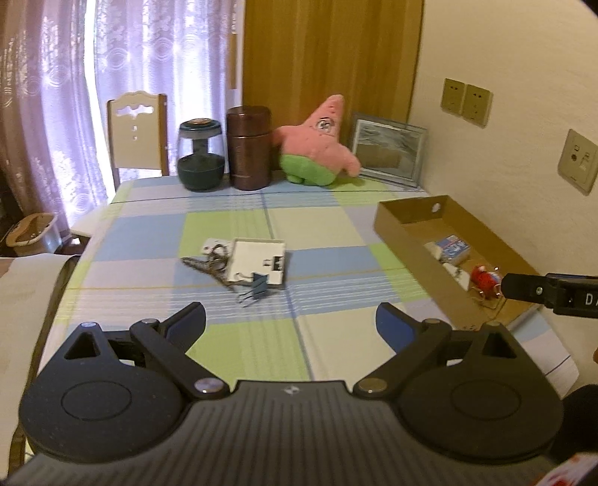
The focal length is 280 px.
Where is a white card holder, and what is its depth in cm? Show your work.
Location: (258, 262)
Edges: (228, 259), (284, 263)
Apparent span = √((284 - 228)² + (263 - 259)²) = 56 px
Real span ≈ 9.1 cm
Distance from the camera = focal length · real span / apparent span = 280 · 9.1 / 56 = 45.5 cm
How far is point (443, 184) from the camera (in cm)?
66.0
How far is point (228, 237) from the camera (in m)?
0.516
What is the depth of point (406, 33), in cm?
59.2
